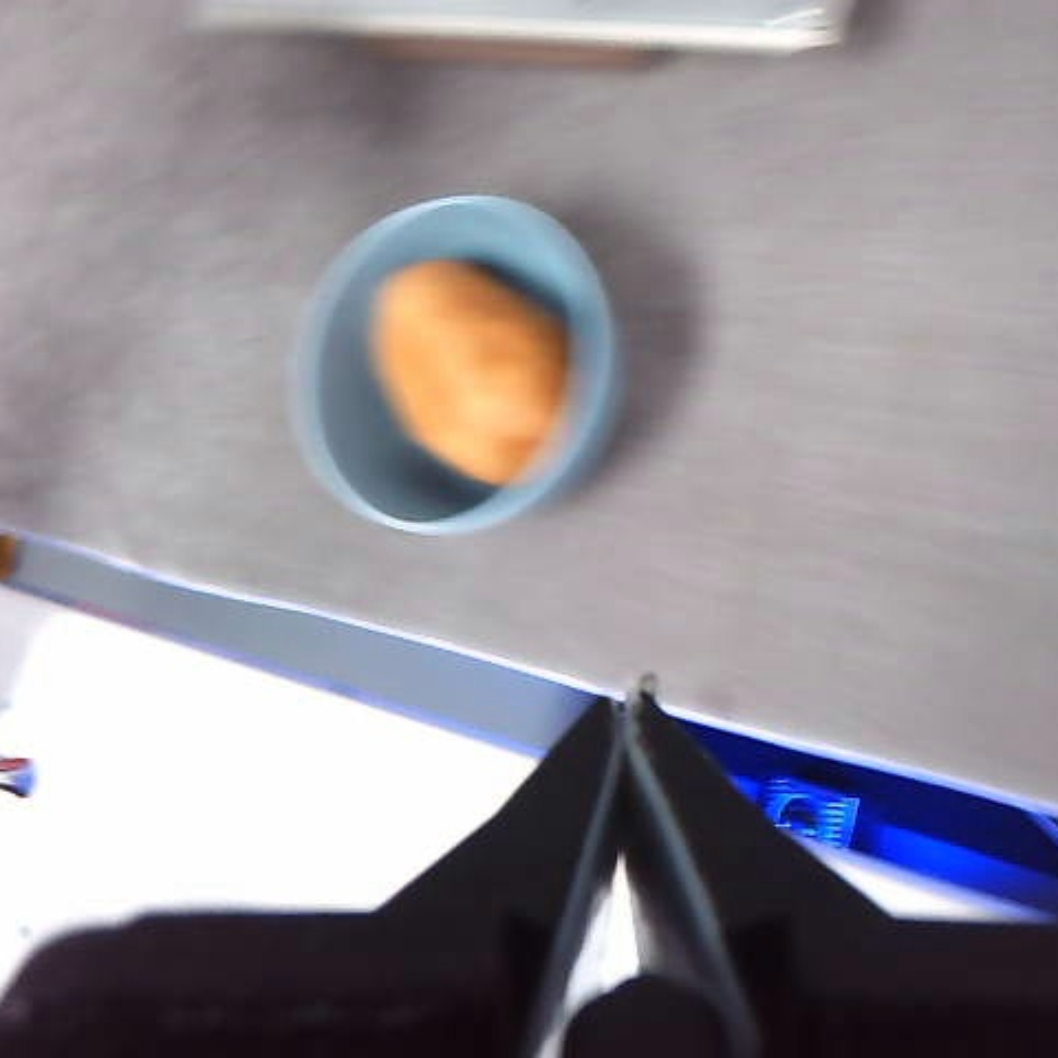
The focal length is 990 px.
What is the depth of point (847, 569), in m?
0.34
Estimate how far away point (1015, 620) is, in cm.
31.2
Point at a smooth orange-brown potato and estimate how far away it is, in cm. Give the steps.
Location: (466, 351)
Edges: (415, 438), (509, 289)
Span in pixels = sqrt((509 - 415)^2 + (438 - 289)^2) = 176 px
Physical span: about 6.3 cm
Depth = focal length * physical span / span in pixels = 990 * 6.3 / 176 = 35.4 cm
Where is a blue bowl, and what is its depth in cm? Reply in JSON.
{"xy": [358, 446], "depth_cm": 37.5}
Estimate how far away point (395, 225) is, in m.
0.36
